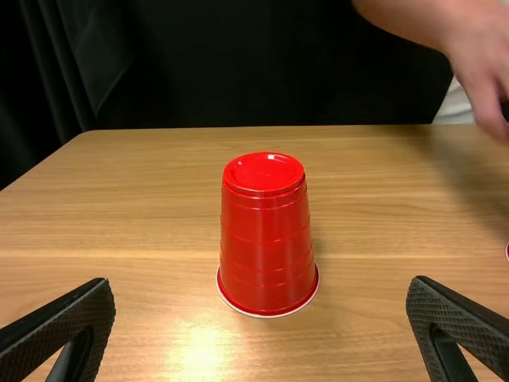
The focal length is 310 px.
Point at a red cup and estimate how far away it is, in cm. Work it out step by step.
Position in the image: (267, 272)
Edges: (268, 153), (268, 317)
Apparent size = 317 - 153 = 164 px
Physical size ≈ 13.5 cm
Distance = focal length · physical size / apparent size = 310 · 13.5 / 164 = 25.5 cm
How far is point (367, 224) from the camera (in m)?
0.351
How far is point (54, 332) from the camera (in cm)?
6.2
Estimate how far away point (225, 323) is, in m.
0.253
